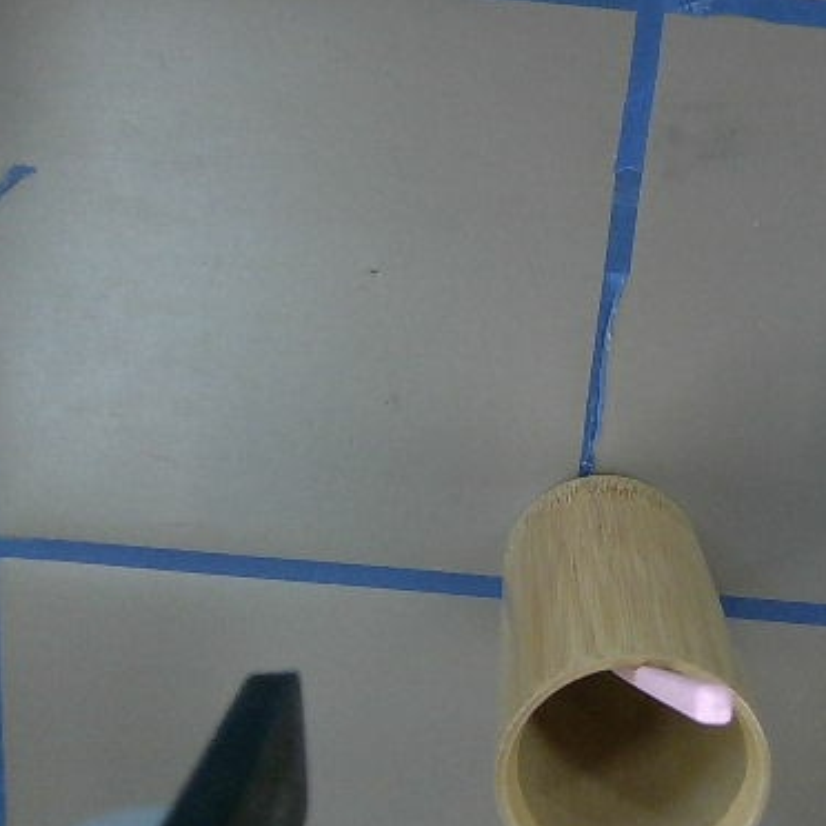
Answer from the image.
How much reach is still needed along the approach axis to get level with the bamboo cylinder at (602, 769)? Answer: around 0.184 m
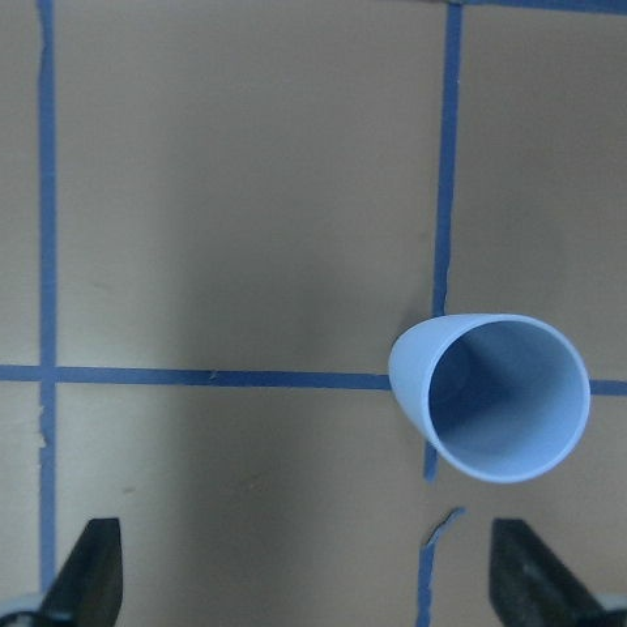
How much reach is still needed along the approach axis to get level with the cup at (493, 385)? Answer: around 0.201 m
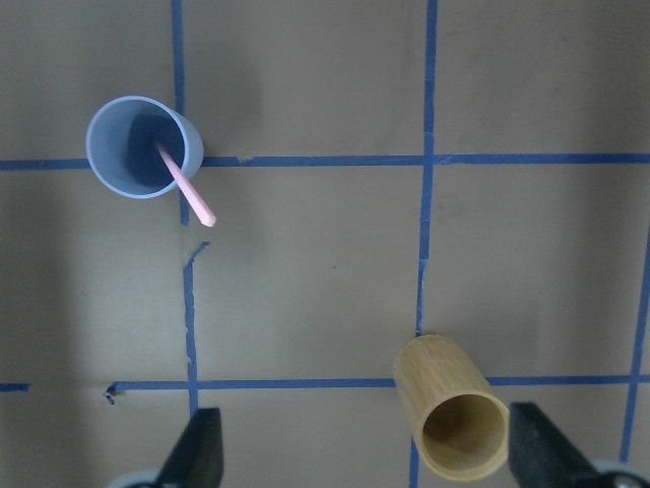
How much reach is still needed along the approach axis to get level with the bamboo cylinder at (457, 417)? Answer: around 0.287 m
